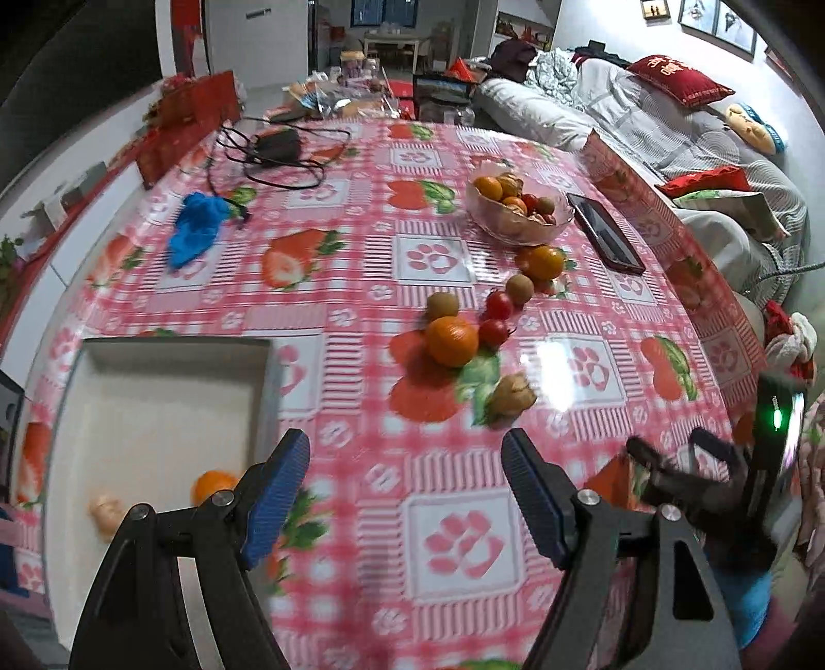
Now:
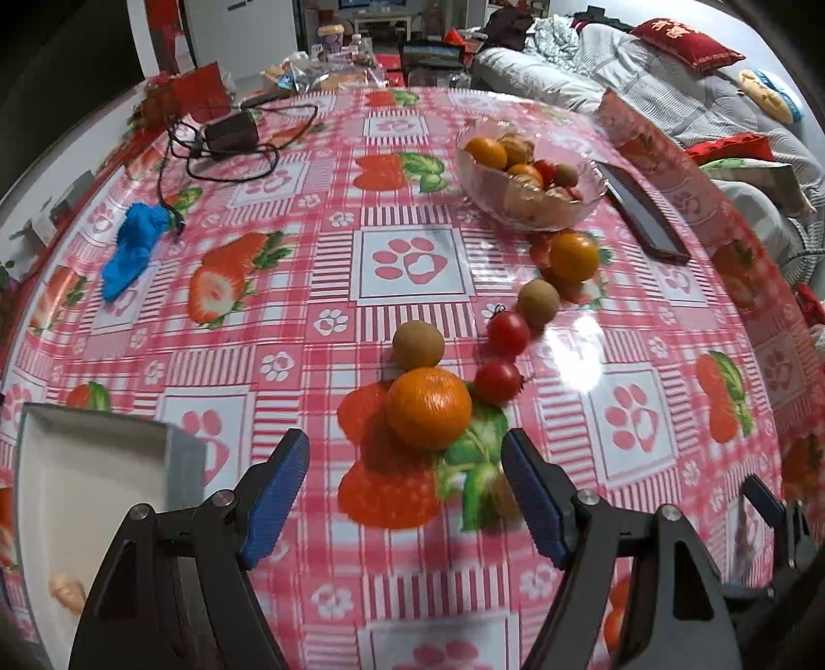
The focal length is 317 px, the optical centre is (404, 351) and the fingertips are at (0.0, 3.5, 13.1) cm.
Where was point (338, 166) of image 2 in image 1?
[374, 186]
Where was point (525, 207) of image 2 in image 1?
[513, 228]
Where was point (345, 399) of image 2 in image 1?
[392, 339]
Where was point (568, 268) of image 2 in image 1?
[541, 270]
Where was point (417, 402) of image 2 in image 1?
[446, 332]
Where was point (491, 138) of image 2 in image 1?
[491, 176]
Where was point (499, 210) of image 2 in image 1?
[495, 229]
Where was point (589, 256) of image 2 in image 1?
[556, 262]
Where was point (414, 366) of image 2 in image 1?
[442, 316]
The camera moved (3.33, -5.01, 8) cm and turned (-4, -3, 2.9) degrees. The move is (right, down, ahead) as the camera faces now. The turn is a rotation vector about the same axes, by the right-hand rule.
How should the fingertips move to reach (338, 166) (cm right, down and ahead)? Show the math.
In image 1: (374, 186)
Lens distortion: too large to triangulate
Estimated depth ≈ 26.3 cm
Right of the camera ≈ -6.4 cm
Down from the camera ≈ -17.9 cm
From the fingertips = (right, down, depth) − fingertips = (-6.4, -17.9, 26.3) − (0.0, 3.5, 13.1) = (-6.4, -21.4, 13.2) cm
Would closing now pinch that exact spot? no
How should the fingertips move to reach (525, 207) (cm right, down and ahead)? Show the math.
In image 1: (513, 228)
Lens distortion: too large to triangulate
Estimated depth ≈ 19.3 cm
Right of the camera ≈ 8.4 cm
Down from the camera ≈ -10.0 cm
From the fingertips = (right, down, depth) − fingertips = (8.4, -10.0, 19.3) − (0.0, 3.5, 13.1) = (8.4, -13.5, 6.2) cm
Would closing now pinch that exact spot? no
